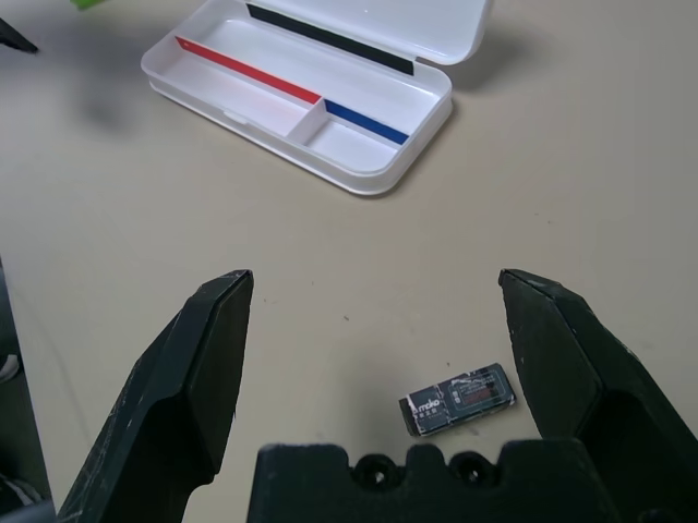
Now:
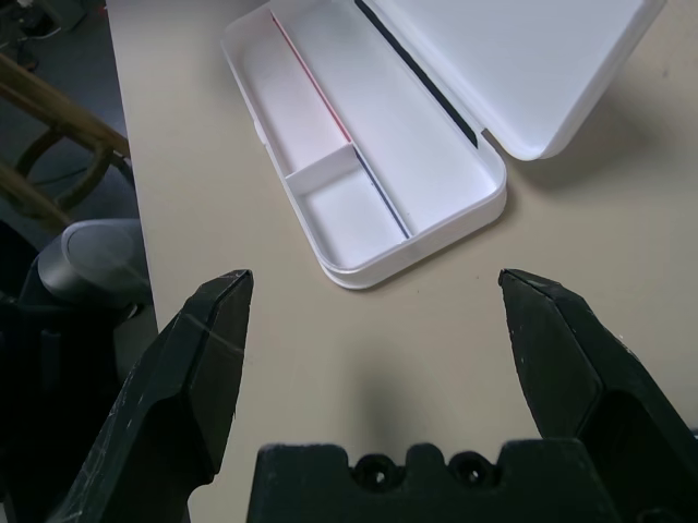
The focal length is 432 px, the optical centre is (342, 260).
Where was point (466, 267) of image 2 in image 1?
[303, 276]
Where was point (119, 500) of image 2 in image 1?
on the gripper
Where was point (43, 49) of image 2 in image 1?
out of view
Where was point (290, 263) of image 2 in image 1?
[155, 288]
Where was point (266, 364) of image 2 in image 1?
hidden
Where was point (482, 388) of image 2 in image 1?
[318, 371]
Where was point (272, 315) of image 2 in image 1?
[139, 336]
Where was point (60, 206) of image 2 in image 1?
out of view
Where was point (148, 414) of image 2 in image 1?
on the gripper
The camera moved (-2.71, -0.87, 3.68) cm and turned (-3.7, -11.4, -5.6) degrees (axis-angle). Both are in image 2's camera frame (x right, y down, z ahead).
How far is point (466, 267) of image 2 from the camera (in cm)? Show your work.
Match in image 1: (303, 276)
Lens distortion: small
Without the rotation = (303, 276) rotated by (3.7, 11.4, 5.6) degrees = (389, 248)
Shift in x = 389 - 466 = -77 px
Pixels from centre = 389 - 342 = 47 px
Depth = (focal length * move right - pixels from centre * move ahead) / shift = (432 * (-2.71) - 47 * 3.68) / (-77) = (-1170.72 - 172.96) / (-77) = -1343.68 / (-77) = 17.5 cm
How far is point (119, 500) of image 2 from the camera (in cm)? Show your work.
Match in image 1: it moves with the camera, so can't triangulate
Estimated depth ~ 6.5 cm
